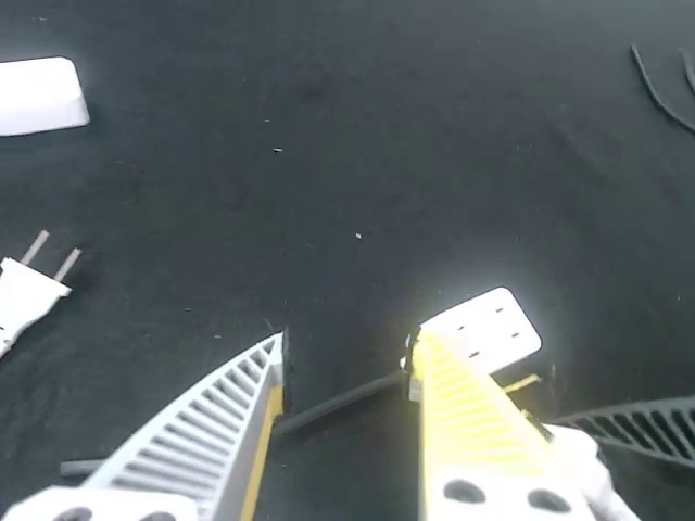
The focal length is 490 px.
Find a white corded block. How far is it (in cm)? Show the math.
Location: (41, 98)
Edge pixels: (38, 60), (45, 130)
Size in the image = √((45 - 38)² + (130 - 60)²) = 70 px
Actual size ≈ 3.3 cm
Distance = focal length × actual size / size in the image = 490 × 3.3 / 70 = 23.1 cm
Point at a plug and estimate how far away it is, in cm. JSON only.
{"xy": [29, 293], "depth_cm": 18.8}
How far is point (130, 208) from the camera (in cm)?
22.5
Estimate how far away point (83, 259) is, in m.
0.208
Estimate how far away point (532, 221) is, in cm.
26.2
